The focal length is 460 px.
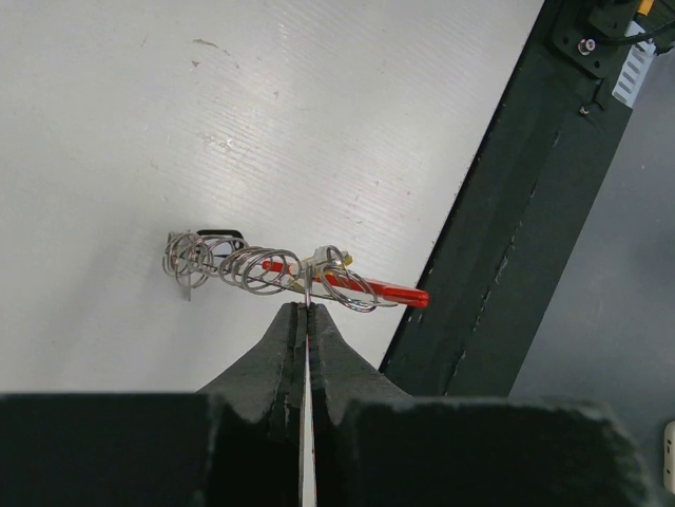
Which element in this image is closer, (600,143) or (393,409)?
(393,409)

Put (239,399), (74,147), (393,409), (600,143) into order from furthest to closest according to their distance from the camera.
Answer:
(600,143), (74,147), (239,399), (393,409)

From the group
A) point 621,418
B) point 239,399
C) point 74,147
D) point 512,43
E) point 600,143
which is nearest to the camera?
point 239,399

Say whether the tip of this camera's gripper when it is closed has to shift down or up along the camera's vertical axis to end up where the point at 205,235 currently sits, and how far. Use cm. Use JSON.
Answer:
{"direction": "up", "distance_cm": 3.3}

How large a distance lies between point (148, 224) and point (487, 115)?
294 mm

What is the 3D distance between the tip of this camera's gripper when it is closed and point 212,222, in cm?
21.0

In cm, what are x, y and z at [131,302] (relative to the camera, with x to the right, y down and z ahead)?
(-15.0, 3.5, 32.3)

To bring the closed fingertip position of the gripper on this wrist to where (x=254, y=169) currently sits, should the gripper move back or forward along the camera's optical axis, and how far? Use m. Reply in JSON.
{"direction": "forward", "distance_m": 0.194}

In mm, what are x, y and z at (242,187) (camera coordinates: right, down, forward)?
(-72, -49, 341)

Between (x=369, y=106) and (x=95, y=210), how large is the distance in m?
0.221

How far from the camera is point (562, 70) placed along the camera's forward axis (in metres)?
0.423

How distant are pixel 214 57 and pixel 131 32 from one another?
5.8 centimetres

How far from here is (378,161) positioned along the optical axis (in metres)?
0.374

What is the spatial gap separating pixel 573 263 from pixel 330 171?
0.848 feet

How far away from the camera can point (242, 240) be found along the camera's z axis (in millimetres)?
338

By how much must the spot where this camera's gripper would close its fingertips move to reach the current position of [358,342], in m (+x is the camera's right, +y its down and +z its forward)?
(0.026, 0.054, 0.232)

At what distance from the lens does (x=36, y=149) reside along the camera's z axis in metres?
0.295

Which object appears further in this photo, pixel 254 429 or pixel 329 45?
pixel 329 45

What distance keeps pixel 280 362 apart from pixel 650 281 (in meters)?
0.515

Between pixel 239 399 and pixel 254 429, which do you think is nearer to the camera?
pixel 254 429

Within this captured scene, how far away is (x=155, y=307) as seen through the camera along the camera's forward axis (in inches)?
12.94

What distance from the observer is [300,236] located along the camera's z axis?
0.358 m

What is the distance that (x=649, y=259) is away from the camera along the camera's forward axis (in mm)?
482

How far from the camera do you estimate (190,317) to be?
1.107 feet

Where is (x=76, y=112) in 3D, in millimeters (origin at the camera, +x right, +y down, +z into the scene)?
(-178, -96, 301)

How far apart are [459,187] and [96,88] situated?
0.956ft

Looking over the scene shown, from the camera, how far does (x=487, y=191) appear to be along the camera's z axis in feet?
1.345
